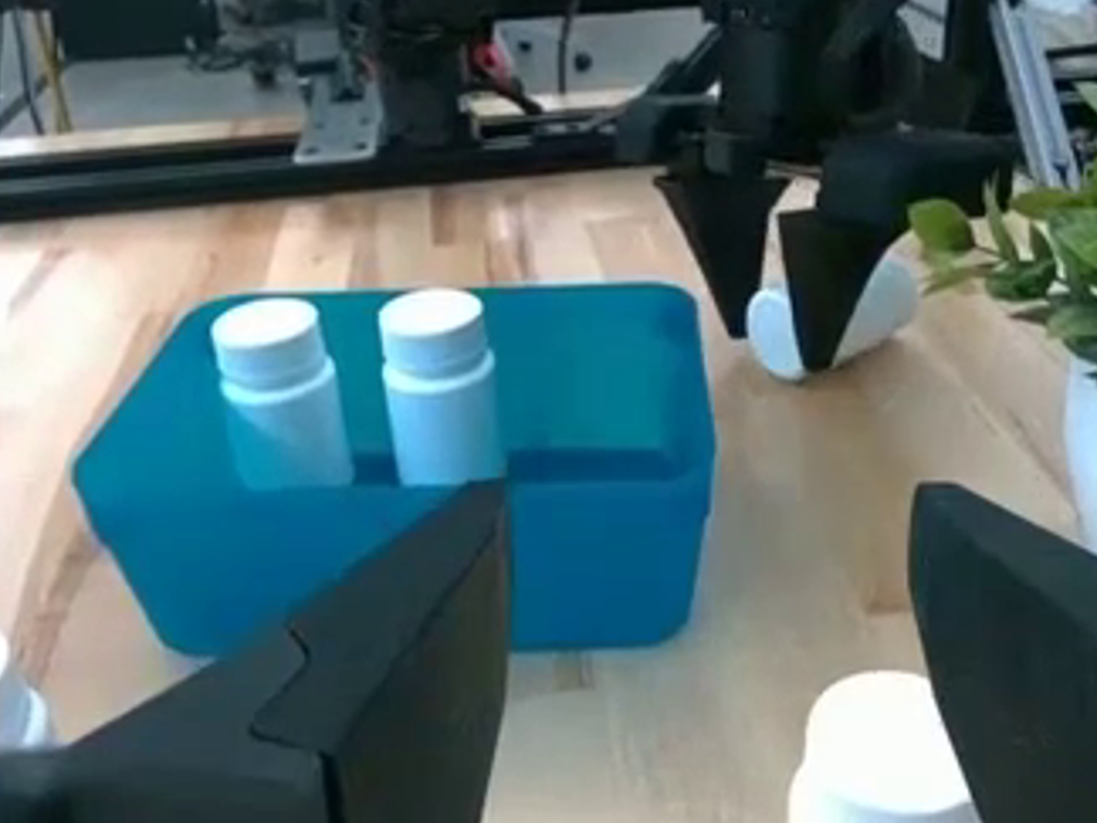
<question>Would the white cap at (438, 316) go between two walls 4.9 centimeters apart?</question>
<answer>Yes.</answer>
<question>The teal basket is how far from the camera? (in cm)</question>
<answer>Roughly 31.2 centimeters.</answer>
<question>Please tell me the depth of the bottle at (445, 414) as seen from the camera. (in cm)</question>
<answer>Roughly 38.0 centimeters.</answer>
